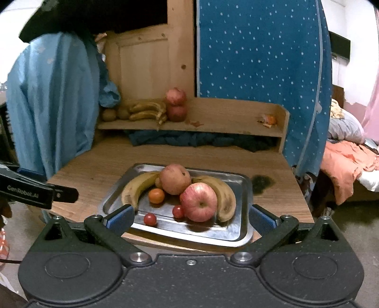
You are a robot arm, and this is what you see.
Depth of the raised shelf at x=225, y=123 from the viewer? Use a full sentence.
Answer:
The distance between the lens and the raised shelf at x=225, y=123 is 0.560 m.
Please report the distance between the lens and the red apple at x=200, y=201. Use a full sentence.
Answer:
As far as I can tell, the red apple at x=200, y=201 is 0.290 m from the camera.
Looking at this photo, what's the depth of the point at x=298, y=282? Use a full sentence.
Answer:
The photo places the point at x=298, y=282 at a depth of 0.037 m.
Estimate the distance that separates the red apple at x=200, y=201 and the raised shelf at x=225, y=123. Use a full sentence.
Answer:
Measured in 3D, the distance from the red apple at x=200, y=201 to the raised shelf at x=225, y=123 is 0.345 m.
